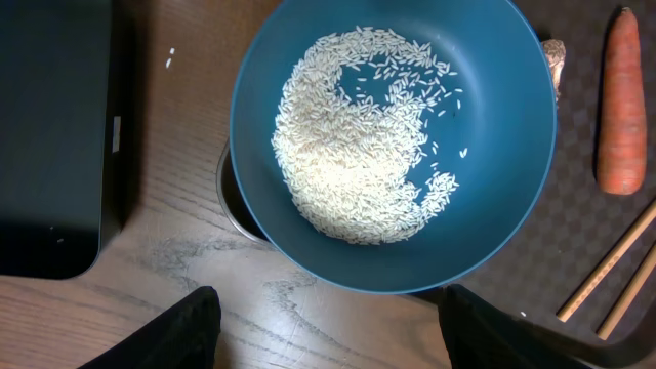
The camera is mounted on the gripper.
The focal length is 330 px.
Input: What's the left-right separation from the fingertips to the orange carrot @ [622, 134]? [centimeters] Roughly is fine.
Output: Right: 21 centimeters
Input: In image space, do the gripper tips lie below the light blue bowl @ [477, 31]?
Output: Yes
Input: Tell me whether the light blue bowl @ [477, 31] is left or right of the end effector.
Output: Right
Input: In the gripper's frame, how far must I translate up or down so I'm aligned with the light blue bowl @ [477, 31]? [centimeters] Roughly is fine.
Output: Up: 7 centimeters
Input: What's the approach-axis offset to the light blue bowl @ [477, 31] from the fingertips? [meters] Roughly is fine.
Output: ~0.17 meters
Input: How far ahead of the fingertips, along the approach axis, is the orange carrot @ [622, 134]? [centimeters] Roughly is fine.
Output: ~16 centimeters
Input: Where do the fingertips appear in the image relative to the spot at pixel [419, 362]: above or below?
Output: Above
